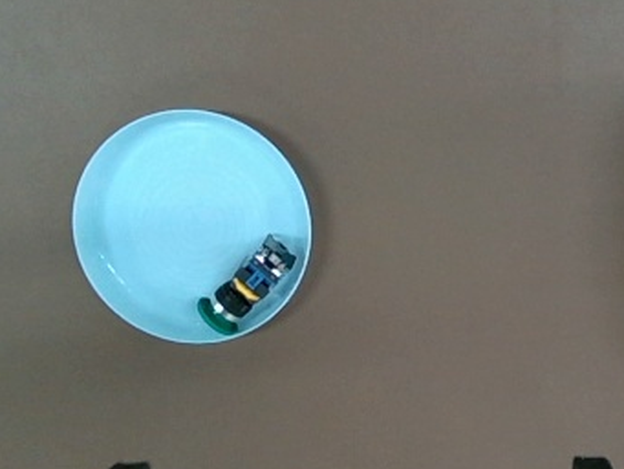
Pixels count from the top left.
<question>Give me the range from the camera to the surface at (x=418, y=88).</question>
<answer>From the lens, the surface at (x=418, y=88) is about 53.8 centimetres away.</answer>
<question>The surface at (x=460, y=191) is how far from the camera?</question>
<answer>The image puts the surface at (x=460, y=191) at a depth of 55.0 centimetres.</answer>
<question>What's the spatial distance between the surface at (x=418, y=88) and the surface at (x=476, y=328)?</question>
<answer>The surface at (x=418, y=88) and the surface at (x=476, y=328) are 19.9 centimetres apart.</answer>
<question>Depth reading at the surface at (x=500, y=218)?</question>
<answer>The depth of the surface at (x=500, y=218) is 54.9 centimetres.</answer>
<question>i need the depth for the surface at (x=324, y=103)</question>
<answer>In this image, the depth of the surface at (x=324, y=103) is roughly 55.0 centimetres.</answer>
<question>Where along the depth axis is the surface at (x=407, y=121), counting from the camera?</question>
<answer>The distance from the camera to the surface at (x=407, y=121) is 54.4 centimetres.</answer>
